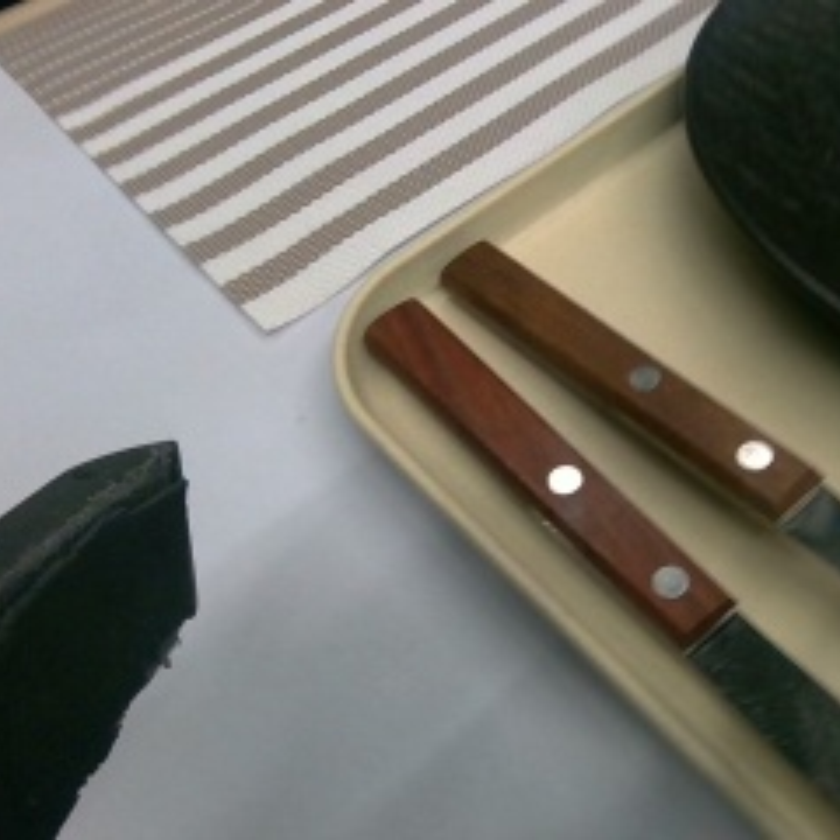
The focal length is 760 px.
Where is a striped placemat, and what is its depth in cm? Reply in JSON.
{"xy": [306, 124], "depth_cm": 24.7}
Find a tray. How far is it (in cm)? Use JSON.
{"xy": [610, 218], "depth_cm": 20.0}
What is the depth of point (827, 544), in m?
0.133
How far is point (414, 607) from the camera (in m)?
0.149
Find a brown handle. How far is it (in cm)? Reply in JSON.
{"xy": [670, 589], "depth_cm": 13.1}
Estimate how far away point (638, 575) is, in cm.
13.3
